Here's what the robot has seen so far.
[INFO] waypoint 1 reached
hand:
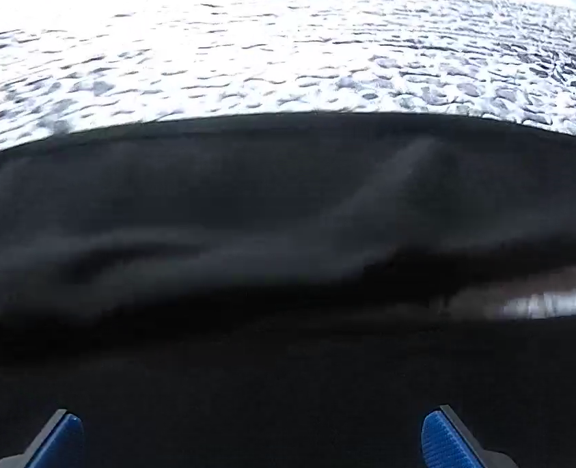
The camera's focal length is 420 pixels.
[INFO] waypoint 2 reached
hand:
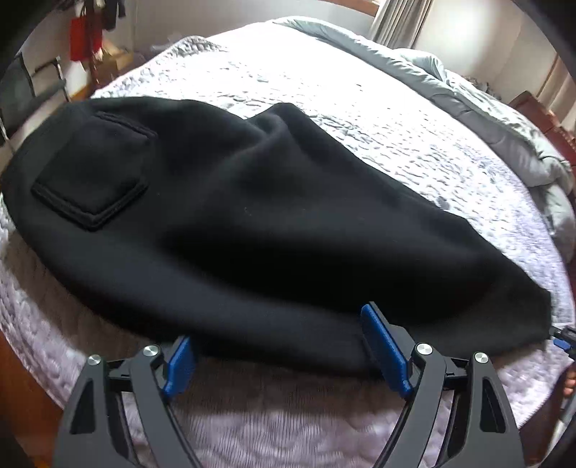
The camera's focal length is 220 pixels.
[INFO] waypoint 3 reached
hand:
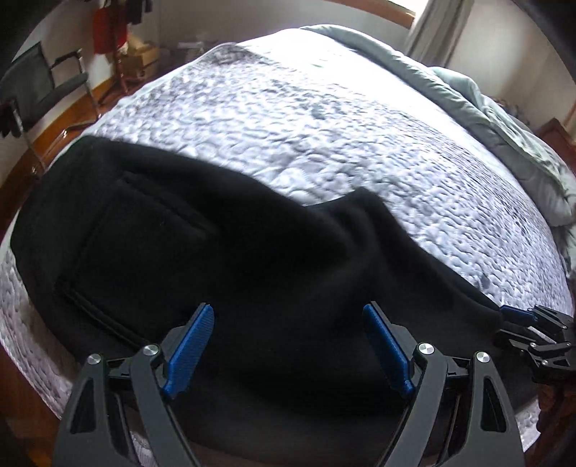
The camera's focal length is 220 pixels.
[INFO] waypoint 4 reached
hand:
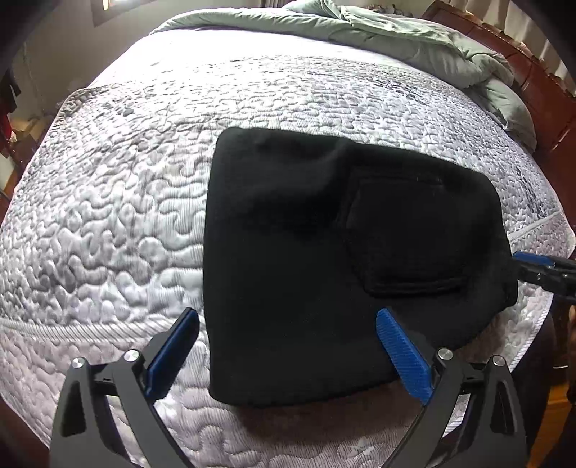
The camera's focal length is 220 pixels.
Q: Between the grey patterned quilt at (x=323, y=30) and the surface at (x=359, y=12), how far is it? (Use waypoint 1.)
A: Approximately 7.1 centimeters.
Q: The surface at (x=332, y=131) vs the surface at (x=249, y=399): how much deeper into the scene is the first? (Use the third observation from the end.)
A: The surface at (x=332, y=131) is farther by 16.1 centimeters.
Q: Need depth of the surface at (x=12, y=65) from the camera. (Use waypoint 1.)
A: 48.1 centimeters or so.
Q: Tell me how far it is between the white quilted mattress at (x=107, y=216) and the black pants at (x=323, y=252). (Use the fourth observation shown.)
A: That's roughly 22.3 centimeters.
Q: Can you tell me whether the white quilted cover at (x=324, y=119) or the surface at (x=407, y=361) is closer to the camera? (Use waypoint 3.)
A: It's the surface at (x=407, y=361).
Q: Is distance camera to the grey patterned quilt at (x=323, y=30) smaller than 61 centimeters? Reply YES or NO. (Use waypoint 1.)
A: YES
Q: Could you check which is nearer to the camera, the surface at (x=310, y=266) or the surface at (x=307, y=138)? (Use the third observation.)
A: The surface at (x=310, y=266).
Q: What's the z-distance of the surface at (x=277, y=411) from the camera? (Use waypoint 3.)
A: Looks like 10.8 centimeters.
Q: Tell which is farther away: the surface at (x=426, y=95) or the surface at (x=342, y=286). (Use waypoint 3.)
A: The surface at (x=426, y=95) is the farther one.
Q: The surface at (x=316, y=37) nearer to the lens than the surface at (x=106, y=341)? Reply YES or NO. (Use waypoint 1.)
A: NO
